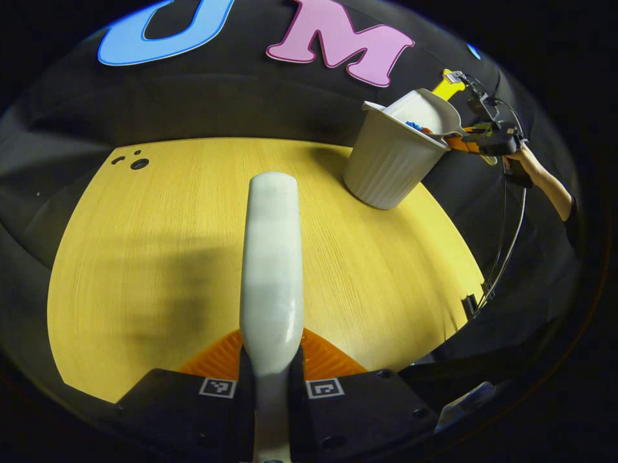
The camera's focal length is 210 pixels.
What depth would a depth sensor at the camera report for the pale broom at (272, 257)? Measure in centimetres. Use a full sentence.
The pale broom at (272, 257) has a depth from the camera of 11.4 cm.

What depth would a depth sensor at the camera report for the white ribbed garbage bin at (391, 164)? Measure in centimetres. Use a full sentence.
The white ribbed garbage bin at (391, 164) has a depth from the camera of 40.5 cm.

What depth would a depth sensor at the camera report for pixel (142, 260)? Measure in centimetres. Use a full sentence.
Pixel (142, 260) has a depth from the camera of 25.3 cm.

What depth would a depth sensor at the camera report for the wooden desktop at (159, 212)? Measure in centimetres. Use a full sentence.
The wooden desktop at (159, 212) has a depth from the camera of 31.9 cm.

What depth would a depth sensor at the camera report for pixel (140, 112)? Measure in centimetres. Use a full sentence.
Pixel (140, 112) has a depth from the camera of 31.3 cm.

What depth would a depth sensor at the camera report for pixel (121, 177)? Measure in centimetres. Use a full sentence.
Pixel (121, 177) has a depth from the camera of 33.7 cm.

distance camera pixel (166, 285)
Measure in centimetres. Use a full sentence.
Pixel (166, 285) sits 24.6 cm from the camera.

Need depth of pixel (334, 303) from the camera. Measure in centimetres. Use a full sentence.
The camera sees pixel (334, 303) at a depth of 31.6 cm.

